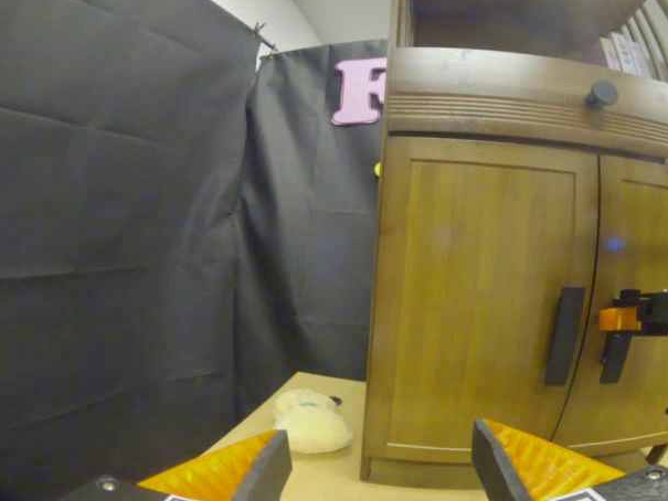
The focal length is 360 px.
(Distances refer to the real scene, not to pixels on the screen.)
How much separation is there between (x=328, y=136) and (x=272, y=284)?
0.686 m

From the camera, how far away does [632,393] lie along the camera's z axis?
1.206 ft

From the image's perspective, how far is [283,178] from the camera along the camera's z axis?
4.358 feet

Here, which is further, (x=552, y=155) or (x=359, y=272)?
(x=359, y=272)

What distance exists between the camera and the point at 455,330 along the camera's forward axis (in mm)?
446

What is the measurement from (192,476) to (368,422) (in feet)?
1.515

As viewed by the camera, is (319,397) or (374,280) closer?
(374,280)

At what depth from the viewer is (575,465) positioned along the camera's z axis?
0.267ft

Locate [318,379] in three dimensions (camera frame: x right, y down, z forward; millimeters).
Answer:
(-58, 476, 1084)

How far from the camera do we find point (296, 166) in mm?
1337

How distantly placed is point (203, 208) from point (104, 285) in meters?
0.483

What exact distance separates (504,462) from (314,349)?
1.189 m

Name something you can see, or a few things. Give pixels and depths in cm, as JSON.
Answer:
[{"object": "wooden shoe cabinet", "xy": [487, 289], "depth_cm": 43.1}, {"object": "round black knob", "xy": [601, 93], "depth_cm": 32.7}]

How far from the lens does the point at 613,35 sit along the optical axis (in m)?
0.512

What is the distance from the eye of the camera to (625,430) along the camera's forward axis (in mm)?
370

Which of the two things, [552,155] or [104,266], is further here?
[104,266]

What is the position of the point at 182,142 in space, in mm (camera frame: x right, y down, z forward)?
(-509, -400, 1049)

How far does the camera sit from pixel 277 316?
4.200ft
